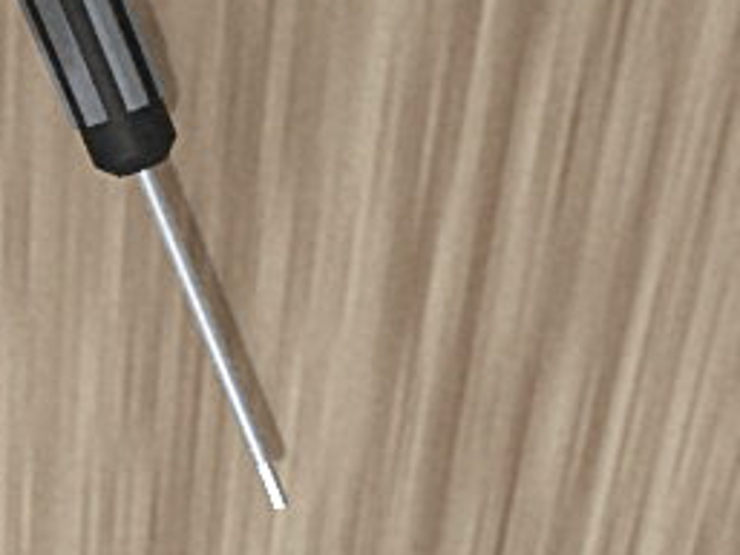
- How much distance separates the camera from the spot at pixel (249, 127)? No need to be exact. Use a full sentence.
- The camera sees the spot at pixel (249, 127) at a depth of 18 centimeters.
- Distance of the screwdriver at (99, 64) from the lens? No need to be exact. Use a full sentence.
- By my estimate, the screwdriver at (99, 64) is 16 centimeters from the camera.
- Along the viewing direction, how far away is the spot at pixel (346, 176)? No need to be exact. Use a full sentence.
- By my estimate, the spot at pixel (346, 176) is 18 centimeters from the camera.
